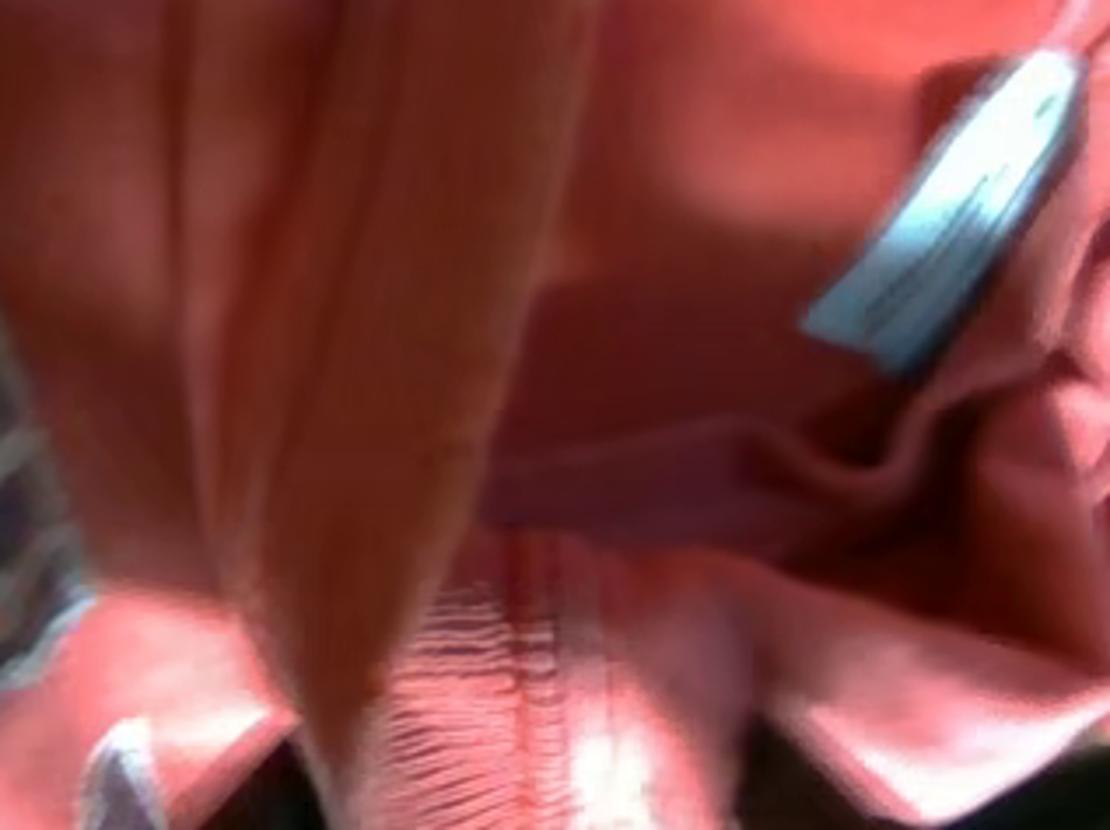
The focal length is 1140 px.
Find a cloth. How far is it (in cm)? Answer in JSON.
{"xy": [159, 162], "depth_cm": 7.6}
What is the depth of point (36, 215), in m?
0.07
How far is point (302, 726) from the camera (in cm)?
8.6
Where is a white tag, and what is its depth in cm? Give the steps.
Position in the image: (891, 309)
Endpoints: (858, 350), (1074, 61)
Size in the image = √((1074 − 858)² + (350 − 61)²) = 361 px
Physical size ≈ 3.1 cm
Distance = focal length × physical size / size in the image = 1140 × 3.1 / 361 = 9.8 cm
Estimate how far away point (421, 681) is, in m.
0.08
